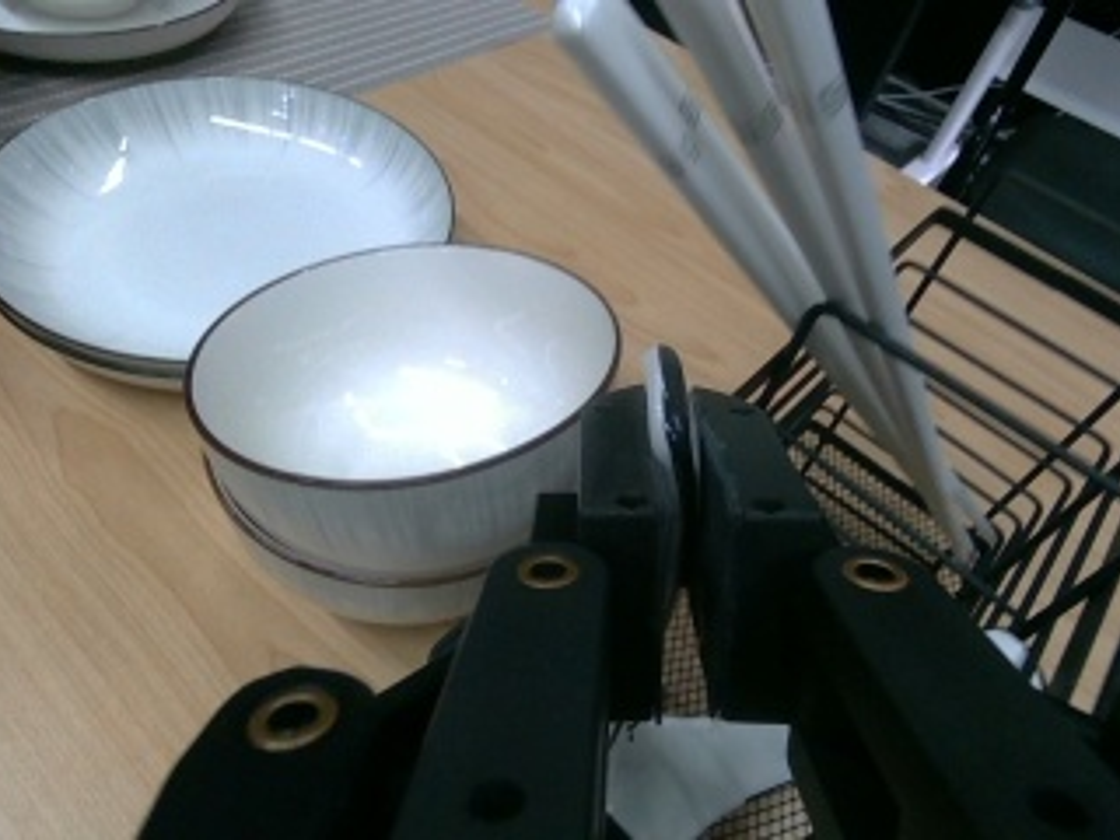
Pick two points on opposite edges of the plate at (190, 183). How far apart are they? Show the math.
Real size: about 17.9 cm
Edges: (0, 312), (372, 109)
Size in pixels = sqrt((372 - 0)^2 + (312 - 109)^2) = 424 px
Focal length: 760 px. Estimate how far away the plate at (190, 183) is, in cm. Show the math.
Depth = focal length * real size / size in pixels = 760 * 17.9 / 424 = 32.1 cm
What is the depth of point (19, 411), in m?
0.273
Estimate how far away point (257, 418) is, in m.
0.213
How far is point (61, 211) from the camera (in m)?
0.310
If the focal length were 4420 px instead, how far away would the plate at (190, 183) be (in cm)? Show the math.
Depth = focal length * real size / size in pixels = 4420 * 17.9 / 424 = 186.6 cm
